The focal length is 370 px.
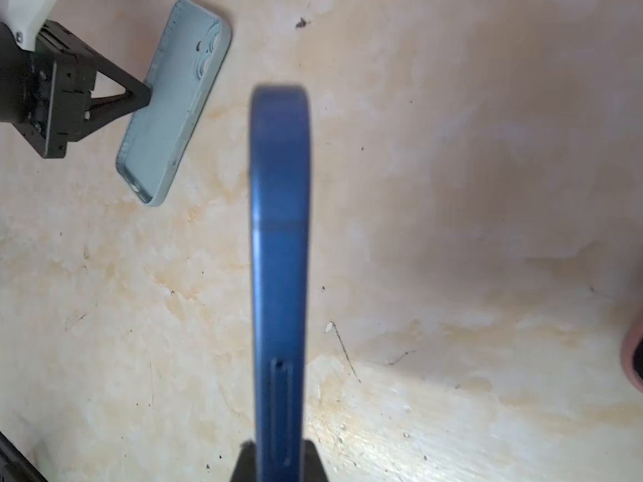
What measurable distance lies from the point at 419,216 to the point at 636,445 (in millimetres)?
118

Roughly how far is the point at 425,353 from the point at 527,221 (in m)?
0.074

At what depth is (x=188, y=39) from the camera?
291mm

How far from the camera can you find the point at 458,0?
7.76 inches

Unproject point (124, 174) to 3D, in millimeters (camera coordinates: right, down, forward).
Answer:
(-182, -57, 326)

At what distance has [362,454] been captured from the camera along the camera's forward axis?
206 mm

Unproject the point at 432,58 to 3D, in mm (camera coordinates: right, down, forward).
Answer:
(55, -87, 201)

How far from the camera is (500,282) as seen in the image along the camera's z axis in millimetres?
180

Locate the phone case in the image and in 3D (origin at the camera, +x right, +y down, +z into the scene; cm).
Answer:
(173, 101), at (-12.4, -10.9, 29.9)

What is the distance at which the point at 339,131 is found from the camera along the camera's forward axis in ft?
0.737

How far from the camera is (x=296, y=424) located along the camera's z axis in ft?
0.206

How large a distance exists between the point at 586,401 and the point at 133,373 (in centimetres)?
31.2

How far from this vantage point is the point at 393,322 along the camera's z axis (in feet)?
0.664

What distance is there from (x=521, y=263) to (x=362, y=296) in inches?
3.04

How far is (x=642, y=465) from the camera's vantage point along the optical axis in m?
0.155

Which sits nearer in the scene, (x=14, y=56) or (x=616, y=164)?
(x=616, y=164)

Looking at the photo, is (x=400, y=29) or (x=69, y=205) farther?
(x=69, y=205)

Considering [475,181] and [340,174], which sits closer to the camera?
[475,181]
